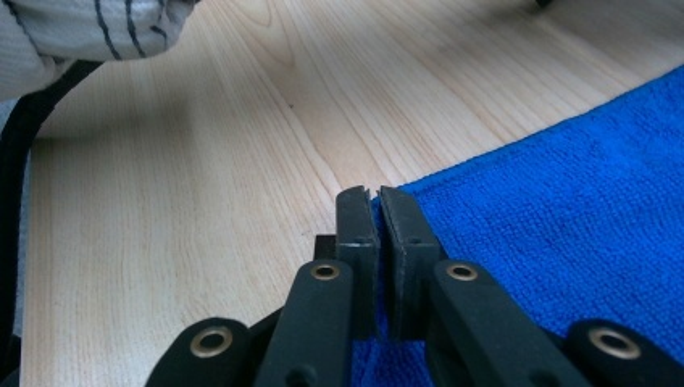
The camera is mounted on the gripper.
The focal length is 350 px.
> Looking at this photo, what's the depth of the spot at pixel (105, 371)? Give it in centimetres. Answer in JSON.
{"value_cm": 10.9}
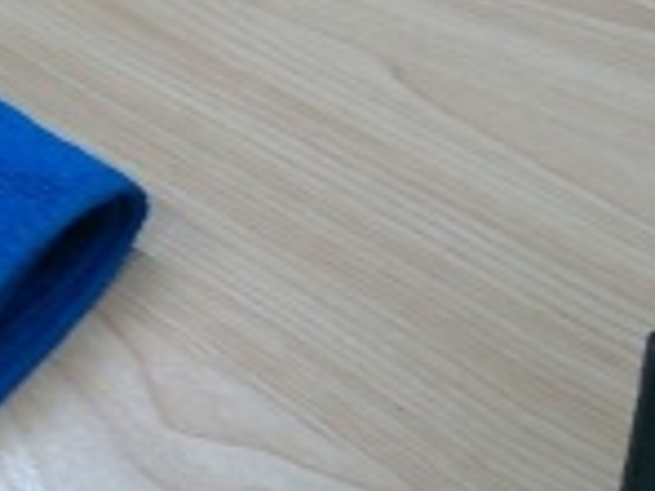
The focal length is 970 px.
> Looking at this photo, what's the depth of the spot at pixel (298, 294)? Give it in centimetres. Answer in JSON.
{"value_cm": 19.5}
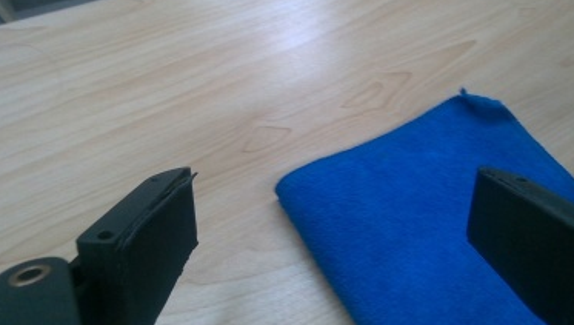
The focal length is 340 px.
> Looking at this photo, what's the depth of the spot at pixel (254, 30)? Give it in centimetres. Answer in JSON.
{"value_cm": 25.1}
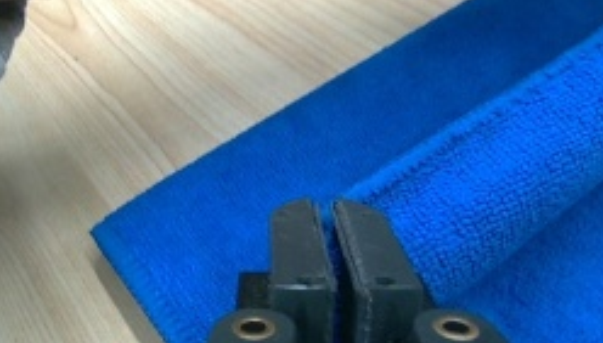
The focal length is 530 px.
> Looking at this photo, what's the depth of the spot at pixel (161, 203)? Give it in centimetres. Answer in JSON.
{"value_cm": 17.8}
